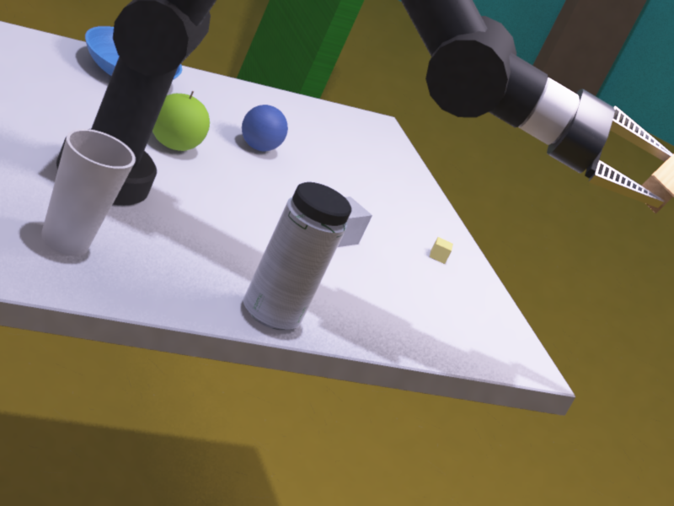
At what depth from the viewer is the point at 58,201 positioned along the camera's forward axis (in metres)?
1.685

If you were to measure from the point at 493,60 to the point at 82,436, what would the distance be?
1.198 meters

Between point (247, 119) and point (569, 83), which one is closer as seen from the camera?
point (247, 119)

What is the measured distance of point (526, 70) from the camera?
1.700 meters

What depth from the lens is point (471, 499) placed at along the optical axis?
291.9 cm

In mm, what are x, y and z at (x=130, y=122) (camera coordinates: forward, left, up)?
(1807, 218, 137)

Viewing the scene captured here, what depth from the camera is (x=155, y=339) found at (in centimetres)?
167.4

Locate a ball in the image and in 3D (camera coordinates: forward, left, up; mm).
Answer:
(264, 127), at (2066, 87, 151)

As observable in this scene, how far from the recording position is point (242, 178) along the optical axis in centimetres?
201.8

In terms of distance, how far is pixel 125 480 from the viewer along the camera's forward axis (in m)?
2.576

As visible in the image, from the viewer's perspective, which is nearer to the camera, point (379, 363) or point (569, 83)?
point (379, 363)

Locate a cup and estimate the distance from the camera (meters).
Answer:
(84,189), 1.666 meters

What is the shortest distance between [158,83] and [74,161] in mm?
175

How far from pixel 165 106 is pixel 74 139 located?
29.3 cm

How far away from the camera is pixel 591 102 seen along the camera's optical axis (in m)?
1.723

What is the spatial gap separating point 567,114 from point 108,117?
1.583 ft

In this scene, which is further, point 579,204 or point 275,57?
point 579,204

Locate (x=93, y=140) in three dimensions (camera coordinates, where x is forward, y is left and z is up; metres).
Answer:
(1.710, 0.242, 0.112)

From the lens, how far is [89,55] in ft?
7.014
